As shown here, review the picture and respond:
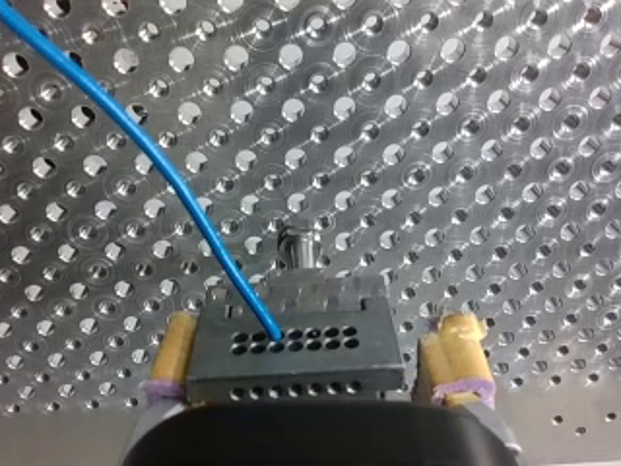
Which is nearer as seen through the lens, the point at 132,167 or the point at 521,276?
the point at 132,167

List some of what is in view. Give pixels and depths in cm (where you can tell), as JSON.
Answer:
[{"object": "small metal pin", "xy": [299, 249], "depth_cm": 24.6}, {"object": "grey connector", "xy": [294, 340]}]

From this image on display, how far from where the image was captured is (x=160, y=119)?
22.7 centimetres

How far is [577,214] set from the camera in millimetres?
254

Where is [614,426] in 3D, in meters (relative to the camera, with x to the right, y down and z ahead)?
(0.168, 0.107, 0.320)

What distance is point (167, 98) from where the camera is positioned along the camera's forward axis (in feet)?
0.731

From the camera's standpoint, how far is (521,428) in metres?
0.319

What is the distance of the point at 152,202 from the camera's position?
0.245 m

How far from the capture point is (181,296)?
0.877 feet

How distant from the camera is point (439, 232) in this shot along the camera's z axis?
0.256 m

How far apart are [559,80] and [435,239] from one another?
8.0cm

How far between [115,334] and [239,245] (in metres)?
0.077

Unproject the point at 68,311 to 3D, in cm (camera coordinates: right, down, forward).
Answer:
(-11.1, 3.6, 27.0)

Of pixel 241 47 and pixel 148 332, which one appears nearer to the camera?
pixel 241 47

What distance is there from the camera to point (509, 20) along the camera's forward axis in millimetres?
213

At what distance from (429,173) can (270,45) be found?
0.082 meters

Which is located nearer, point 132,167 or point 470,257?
point 132,167

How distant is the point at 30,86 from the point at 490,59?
17.1cm
